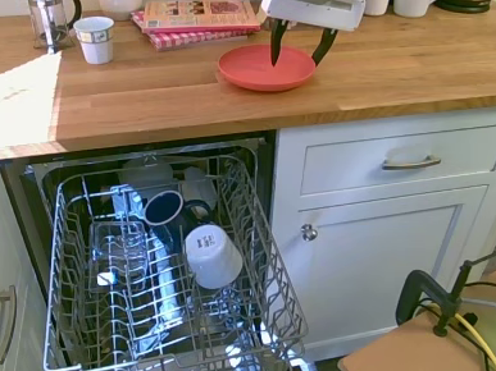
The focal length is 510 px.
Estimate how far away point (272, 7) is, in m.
0.931
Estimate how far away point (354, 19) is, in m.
0.985
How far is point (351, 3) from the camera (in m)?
0.965
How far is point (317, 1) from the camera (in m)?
0.948
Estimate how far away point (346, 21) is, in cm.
98.3
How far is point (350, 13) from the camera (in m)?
0.975
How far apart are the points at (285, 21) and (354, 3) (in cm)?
13.5
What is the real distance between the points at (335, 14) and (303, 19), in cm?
6.4
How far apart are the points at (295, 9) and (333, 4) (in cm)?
7.7
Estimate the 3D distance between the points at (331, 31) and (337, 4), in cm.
5.4
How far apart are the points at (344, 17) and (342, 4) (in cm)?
2.5
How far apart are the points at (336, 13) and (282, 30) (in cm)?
10.6
